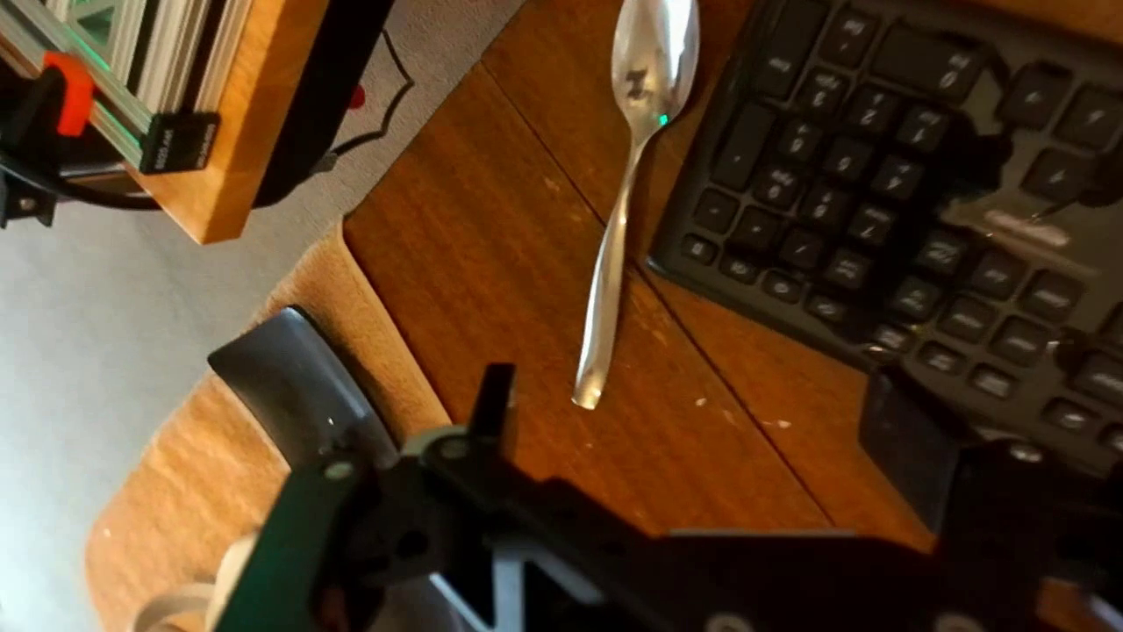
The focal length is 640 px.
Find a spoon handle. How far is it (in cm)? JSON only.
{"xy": [602, 312], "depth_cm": 32.9}
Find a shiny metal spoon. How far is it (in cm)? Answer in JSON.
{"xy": [653, 55], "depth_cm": 27.2}
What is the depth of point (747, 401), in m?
0.310
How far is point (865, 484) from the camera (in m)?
0.296
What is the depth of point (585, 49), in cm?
29.9
